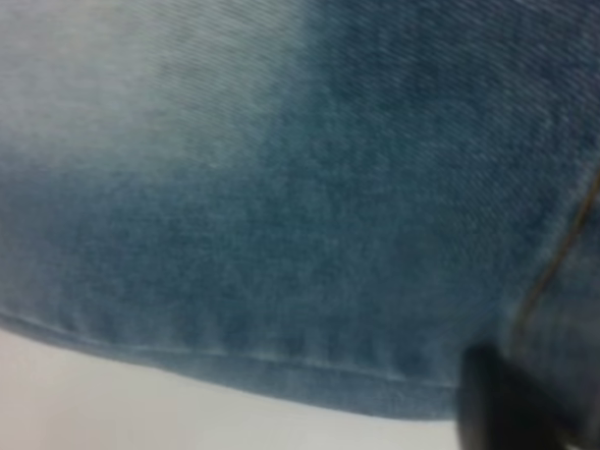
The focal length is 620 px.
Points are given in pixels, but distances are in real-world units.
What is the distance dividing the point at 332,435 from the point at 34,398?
160 millimetres

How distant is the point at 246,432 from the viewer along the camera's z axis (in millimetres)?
201

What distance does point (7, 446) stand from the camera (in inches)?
12.08

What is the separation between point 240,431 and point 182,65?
4.63 inches

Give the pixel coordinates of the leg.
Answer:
(338, 229)

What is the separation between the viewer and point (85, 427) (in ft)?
0.852

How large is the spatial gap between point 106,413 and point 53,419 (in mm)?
42

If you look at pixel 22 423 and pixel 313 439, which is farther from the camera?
pixel 22 423

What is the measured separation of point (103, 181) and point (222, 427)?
0.294 feet

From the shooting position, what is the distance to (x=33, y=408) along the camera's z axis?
28.1cm

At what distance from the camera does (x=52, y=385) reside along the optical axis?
26.4cm

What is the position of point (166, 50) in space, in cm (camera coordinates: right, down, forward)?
(-3.3, -4.3, 15.4)

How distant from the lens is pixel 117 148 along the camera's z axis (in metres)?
0.175

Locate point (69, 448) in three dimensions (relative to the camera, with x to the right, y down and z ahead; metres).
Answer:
(-0.100, 0.097, 0.272)

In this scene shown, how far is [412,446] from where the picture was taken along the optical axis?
0.165 m

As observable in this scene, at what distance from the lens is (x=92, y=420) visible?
0.255 meters
